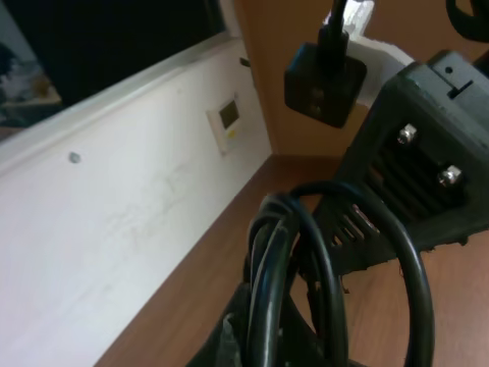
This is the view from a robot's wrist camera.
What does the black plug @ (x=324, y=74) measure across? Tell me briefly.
Somewhere near 0.040 metres.
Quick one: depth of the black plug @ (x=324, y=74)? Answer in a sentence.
Its depth is about 0.181 metres.
